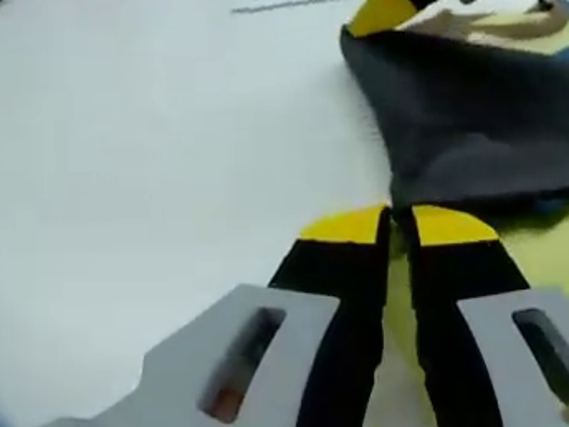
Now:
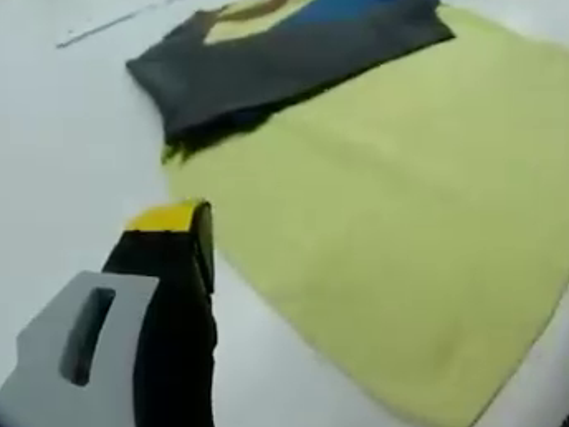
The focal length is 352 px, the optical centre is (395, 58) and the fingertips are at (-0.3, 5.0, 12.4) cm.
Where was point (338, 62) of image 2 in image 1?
out of view
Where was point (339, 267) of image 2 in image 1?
out of view
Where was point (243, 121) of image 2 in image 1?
[547, 211]
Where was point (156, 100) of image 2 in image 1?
[376, 123]
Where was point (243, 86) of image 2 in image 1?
[537, 142]
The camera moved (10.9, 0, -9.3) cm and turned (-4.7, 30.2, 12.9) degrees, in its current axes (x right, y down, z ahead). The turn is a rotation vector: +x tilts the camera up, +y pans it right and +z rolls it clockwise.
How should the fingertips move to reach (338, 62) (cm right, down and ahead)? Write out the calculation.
Match in image 1: out of view, so can't triangulate
Depth by eye ≈ 31.4 cm
Right of the camera = (x - centre x) * depth / focal length = (338 - 395) * 31.4 / 352 = -5.1 cm
Down from the camera = (y - centre y) * depth / focal length = (62 - 58) * 31.4 / 352 = 0.4 cm
Offset = (right, down, depth) - fingertips = (-5.1, 0.4, 31.4) - (-0.3, 5.0, 12.4) = (-4.8, -4.6, 19.0) cm
Between the fingers? no
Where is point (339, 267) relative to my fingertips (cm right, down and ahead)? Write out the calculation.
Match in image 1: out of view, so can't triangulate
Depth by eye ≈ 16.0 cm
Right of the camera ≈ -2.9 cm
Down from the camera ≈ 11.0 cm
Offset = (right, down, depth) - fingertips = (-2.9, 11.0, 16.0) - (-0.3, 5.0, 12.4) = (-2.6, 6.0, 3.6) cm
Between the fingers? no
